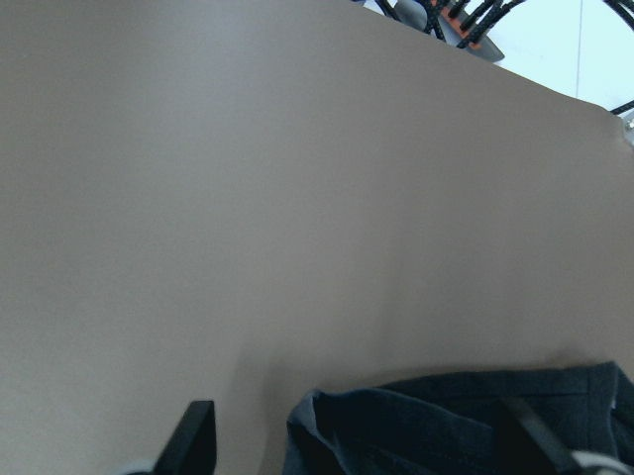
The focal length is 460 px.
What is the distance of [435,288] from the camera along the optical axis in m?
0.251

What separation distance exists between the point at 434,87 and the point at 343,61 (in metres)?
0.063

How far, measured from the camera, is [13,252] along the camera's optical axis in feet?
0.654

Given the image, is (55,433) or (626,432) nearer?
(55,433)

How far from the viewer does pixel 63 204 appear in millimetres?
213

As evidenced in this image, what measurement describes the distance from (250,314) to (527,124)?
0.231 metres

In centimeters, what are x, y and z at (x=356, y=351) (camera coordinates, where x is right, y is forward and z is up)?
(1.9, 22.5, -5.5)

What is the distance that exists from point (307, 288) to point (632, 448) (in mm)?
195

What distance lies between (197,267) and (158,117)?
0.280 ft

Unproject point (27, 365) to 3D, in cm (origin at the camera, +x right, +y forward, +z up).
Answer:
(-11.7, 18.4, -5.1)

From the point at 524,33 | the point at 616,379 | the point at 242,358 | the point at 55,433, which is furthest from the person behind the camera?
the point at 524,33

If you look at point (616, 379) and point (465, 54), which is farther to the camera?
point (465, 54)

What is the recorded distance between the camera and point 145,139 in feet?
0.775

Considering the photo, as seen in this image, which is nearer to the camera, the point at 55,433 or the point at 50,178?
the point at 55,433

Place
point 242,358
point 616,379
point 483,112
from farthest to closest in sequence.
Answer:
point 483,112 > point 616,379 > point 242,358

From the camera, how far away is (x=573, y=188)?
12.08 inches

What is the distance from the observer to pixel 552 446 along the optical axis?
110mm

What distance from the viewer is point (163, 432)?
0.188 meters

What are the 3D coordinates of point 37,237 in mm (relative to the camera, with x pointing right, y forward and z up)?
(-125, 204, 1)

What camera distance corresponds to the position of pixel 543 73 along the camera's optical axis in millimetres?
446

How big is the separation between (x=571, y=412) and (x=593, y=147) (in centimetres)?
18.5

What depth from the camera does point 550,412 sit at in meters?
0.242

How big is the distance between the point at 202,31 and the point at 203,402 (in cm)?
21.9
